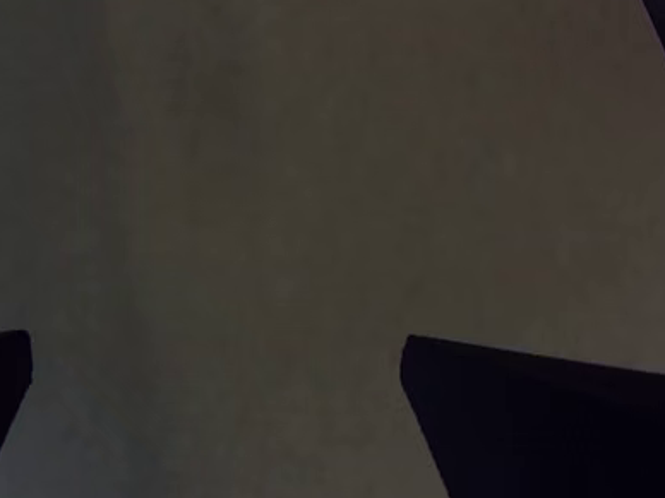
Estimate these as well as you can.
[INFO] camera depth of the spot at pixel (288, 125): 264 millimetres.
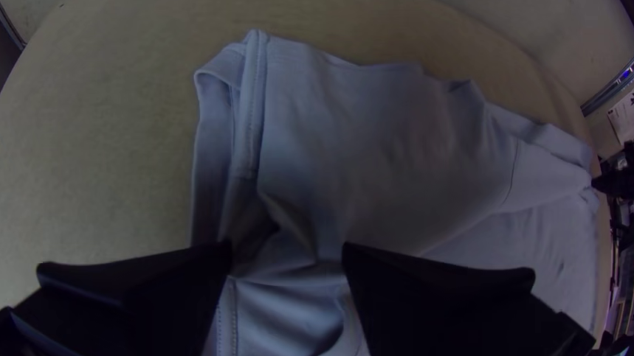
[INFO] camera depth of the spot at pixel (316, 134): 136 millimetres.
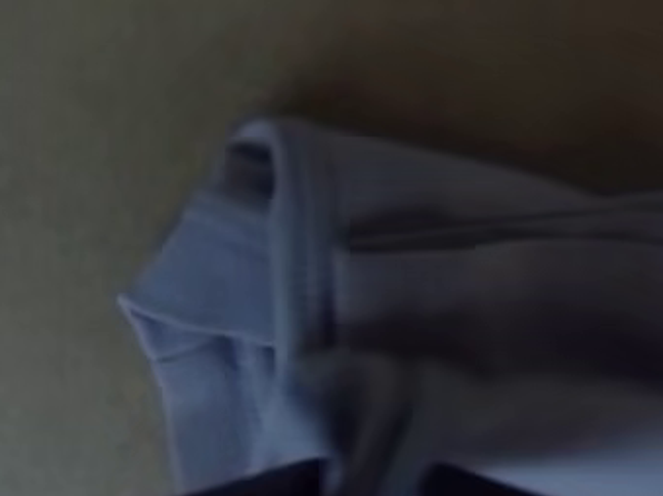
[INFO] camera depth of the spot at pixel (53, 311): 151 millimetres.
